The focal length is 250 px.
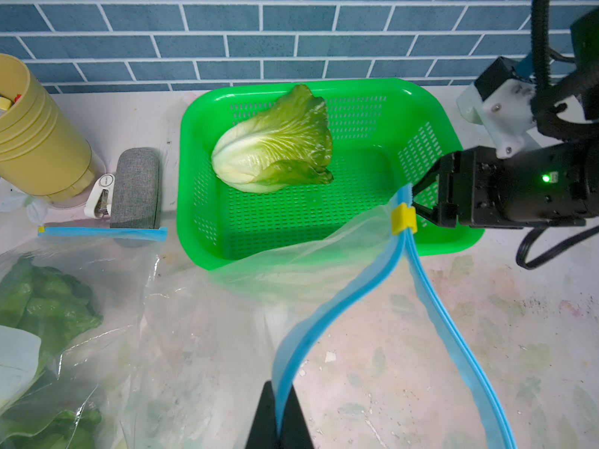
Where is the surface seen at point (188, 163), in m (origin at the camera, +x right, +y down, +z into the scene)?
(-0.144, -0.072, 0.315)

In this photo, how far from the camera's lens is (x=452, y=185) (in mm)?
242

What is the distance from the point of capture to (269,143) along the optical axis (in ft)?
1.127

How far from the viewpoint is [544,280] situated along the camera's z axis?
0.415m

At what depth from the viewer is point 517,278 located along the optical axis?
1.350 ft

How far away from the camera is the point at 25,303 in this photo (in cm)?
23.0

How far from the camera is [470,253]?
41.8cm

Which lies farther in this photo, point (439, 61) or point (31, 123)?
point (439, 61)

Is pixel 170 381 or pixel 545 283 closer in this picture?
pixel 170 381

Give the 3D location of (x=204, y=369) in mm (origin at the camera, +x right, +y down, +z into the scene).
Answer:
(-122, 173, 301)

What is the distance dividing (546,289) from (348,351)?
1.062 ft

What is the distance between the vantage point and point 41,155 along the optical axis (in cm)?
28.9

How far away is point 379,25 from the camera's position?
0.462 metres

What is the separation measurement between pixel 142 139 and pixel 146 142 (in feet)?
0.033

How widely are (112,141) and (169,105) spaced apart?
11.8cm

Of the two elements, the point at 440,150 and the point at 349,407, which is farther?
the point at 440,150

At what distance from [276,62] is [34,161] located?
0.403 m

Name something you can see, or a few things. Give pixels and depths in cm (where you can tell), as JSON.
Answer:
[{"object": "blue zip strip", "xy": [319, 330], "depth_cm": 9.3}, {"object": "clear zipper bag", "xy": [237, 310]}, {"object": "green basket", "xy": [428, 116], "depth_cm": 39.5}, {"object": "grey case", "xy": [137, 186], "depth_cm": 36.0}, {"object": "yellow slider", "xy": [403, 220]}, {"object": "small white stapler", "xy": [100, 194], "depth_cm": 35.9}]
